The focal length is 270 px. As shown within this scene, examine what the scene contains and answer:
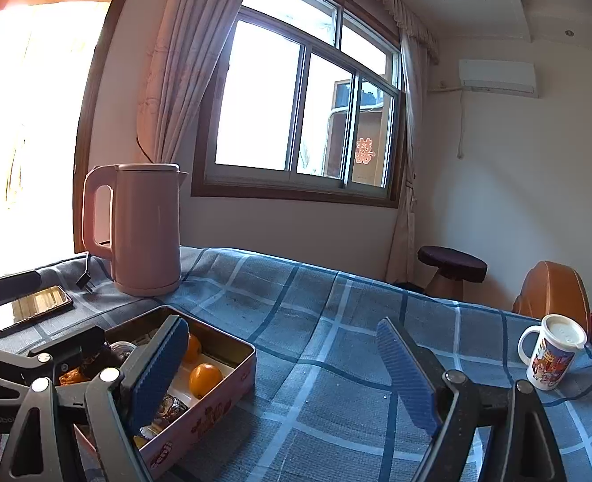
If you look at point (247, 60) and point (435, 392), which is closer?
point (435, 392)

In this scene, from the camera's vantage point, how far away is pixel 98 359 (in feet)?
0.595

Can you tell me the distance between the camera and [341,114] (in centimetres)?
179.8

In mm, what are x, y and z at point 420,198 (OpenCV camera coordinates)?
(1229, -414, 2464)

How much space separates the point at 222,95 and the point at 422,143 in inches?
80.65

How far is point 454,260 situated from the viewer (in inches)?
70.77

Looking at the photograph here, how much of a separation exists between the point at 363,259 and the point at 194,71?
5.971 ft

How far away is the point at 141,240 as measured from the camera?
40.9 centimetres

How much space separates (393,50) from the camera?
6.452 ft

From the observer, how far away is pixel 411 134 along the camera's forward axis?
6.875ft

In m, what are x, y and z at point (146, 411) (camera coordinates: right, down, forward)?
(-0.050, 0.058, 0.069)

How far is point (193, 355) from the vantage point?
0.281 meters

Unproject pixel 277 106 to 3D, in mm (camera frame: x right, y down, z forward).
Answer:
(-98, -784, 1450)

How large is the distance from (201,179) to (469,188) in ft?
7.282

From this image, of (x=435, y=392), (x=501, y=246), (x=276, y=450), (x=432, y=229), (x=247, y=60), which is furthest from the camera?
(x=432, y=229)

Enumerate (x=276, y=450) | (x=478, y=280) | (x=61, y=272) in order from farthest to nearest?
(x=478, y=280)
(x=61, y=272)
(x=276, y=450)

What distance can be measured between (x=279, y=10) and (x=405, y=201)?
73.50 inches

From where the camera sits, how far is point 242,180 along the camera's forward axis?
54.23 inches

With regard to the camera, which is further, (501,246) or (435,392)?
(501,246)

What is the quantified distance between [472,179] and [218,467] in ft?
8.623

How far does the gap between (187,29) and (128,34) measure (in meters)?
0.268

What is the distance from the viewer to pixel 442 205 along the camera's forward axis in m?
2.303

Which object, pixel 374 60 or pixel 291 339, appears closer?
pixel 291 339
